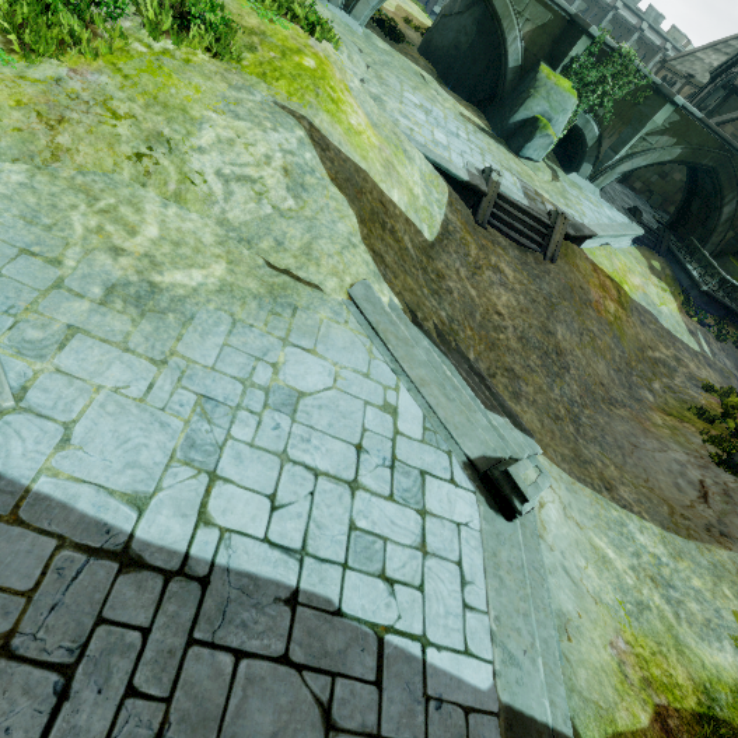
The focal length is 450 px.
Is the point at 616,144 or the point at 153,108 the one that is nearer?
the point at 153,108

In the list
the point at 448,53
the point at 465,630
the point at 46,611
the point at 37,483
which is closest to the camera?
the point at 46,611

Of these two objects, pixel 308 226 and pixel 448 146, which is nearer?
pixel 308 226

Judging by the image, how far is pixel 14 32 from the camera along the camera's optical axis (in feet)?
19.9

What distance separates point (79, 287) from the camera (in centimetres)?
483

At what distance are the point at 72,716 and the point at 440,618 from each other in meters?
3.30

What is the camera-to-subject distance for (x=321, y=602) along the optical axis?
422 cm

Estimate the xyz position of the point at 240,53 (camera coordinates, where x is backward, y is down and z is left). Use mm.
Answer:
(-8809, -6388, 2632)

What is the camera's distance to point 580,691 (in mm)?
5672

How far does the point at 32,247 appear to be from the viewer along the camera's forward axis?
481 centimetres

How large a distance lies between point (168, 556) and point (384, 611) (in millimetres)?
2143

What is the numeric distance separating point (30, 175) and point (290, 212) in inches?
141

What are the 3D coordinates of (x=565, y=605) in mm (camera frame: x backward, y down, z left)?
(-6661, 3389, -2789)

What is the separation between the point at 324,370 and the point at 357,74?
13.6 metres

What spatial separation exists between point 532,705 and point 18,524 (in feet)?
16.7

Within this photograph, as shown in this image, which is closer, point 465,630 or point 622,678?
point 465,630

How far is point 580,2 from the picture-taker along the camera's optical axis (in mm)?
46384

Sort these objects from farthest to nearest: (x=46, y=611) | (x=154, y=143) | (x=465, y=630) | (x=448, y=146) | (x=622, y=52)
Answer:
1. (x=622, y=52)
2. (x=448, y=146)
3. (x=154, y=143)
4. (x=465, y=630)
5. (x=46, y=611)

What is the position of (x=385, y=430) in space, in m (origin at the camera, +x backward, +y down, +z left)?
(-5.97, 0.81, -0.20)

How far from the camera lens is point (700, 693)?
6728mm

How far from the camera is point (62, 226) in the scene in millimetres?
5189

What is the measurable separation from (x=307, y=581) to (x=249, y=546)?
2.11 feet

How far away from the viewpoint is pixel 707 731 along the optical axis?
6.04m
